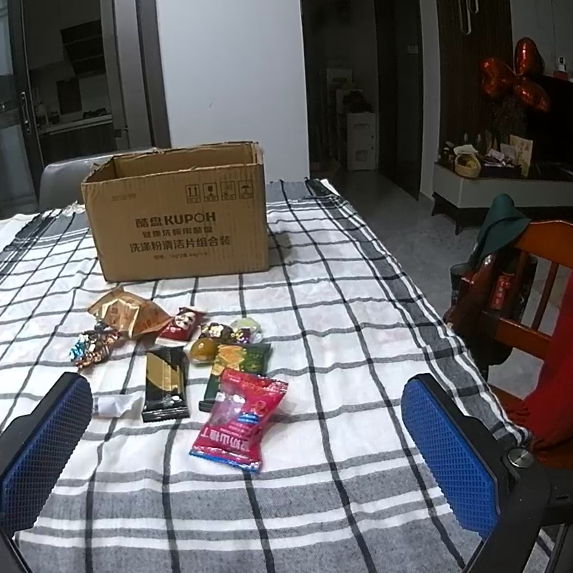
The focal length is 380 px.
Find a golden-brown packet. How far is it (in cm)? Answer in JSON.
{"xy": [128, 314], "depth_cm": 39.4}
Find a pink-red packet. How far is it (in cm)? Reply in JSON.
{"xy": [240, 421], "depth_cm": 27.0}
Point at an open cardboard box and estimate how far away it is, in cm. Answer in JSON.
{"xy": [180, 221], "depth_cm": 47.6}
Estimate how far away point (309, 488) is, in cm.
23.4
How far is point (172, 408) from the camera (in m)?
0.305
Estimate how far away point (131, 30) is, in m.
1.429
